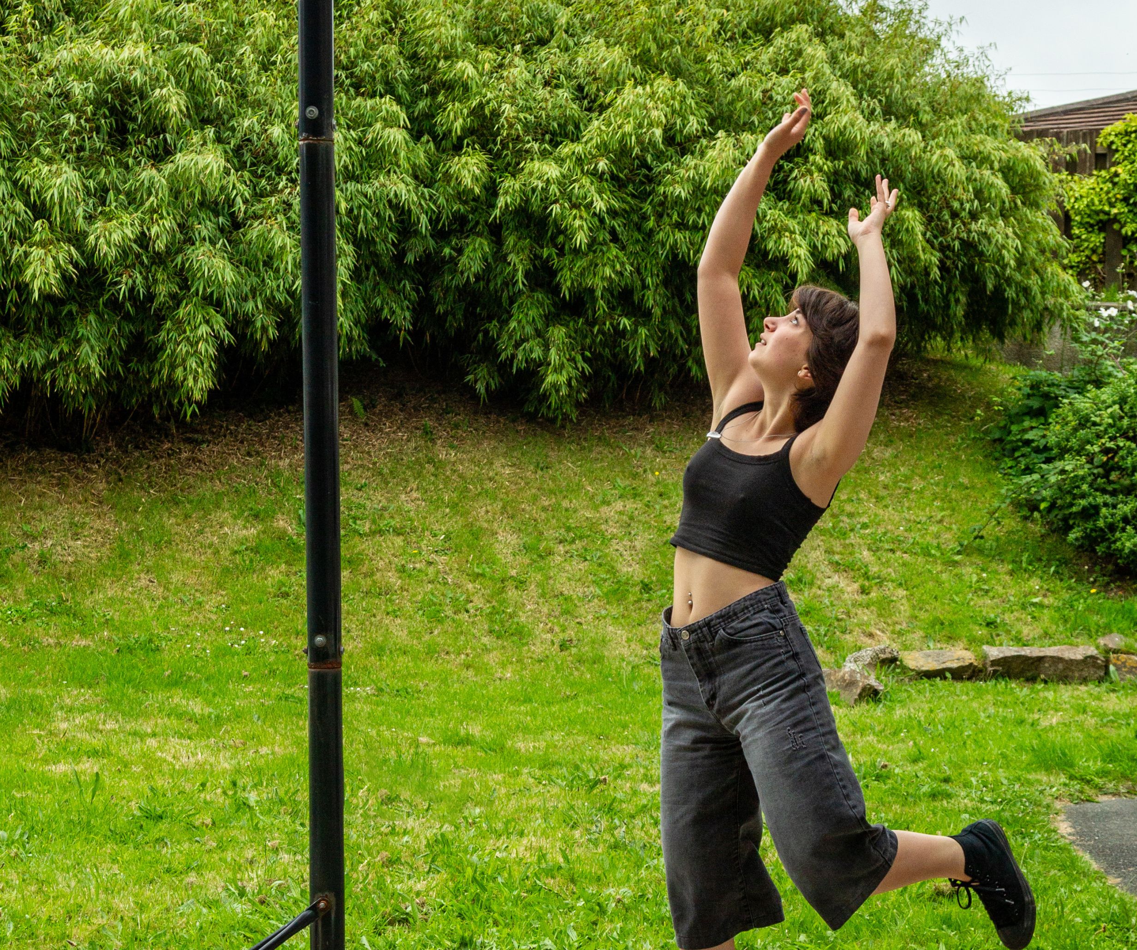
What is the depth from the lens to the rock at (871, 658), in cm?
650.0
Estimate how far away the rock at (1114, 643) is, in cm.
697.3
